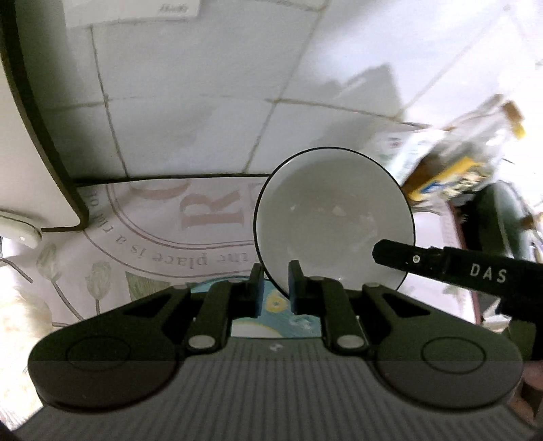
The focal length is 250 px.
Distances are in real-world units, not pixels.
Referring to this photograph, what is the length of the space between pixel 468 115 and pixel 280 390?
1.234 feet

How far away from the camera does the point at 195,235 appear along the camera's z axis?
270 mm

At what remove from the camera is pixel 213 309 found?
0.078m

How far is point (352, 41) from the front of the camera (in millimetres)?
164

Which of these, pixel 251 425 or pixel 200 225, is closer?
pixel 251 425

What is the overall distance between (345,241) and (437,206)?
1.270 feet

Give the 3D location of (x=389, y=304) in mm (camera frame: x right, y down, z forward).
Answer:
(42, 34, 83)

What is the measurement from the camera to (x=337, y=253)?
17.7 centimetres

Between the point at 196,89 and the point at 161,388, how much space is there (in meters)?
0.215

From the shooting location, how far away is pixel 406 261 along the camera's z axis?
142 millimetres

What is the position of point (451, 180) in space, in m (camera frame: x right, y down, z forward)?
(0.267, -0.051, 0.317)

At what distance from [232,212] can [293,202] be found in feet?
0.449

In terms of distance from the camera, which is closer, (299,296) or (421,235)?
(299,296)

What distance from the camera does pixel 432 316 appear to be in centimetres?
6.3

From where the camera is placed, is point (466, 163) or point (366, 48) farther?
point (466, 163)

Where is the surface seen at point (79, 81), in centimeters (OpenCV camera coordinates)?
(-16.2, -11.0, 13.9)

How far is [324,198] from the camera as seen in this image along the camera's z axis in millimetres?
178

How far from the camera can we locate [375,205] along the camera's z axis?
0.177 metres

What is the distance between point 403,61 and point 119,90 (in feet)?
0.839

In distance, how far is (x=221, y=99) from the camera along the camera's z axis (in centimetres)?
21.2

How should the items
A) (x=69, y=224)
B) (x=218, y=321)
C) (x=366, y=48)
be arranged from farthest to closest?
(x=69, y=224)
(x=366, y=48)
(x=218, y=321)

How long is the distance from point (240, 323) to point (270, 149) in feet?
0.659

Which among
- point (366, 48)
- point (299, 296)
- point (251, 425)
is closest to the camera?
point (251, 425)
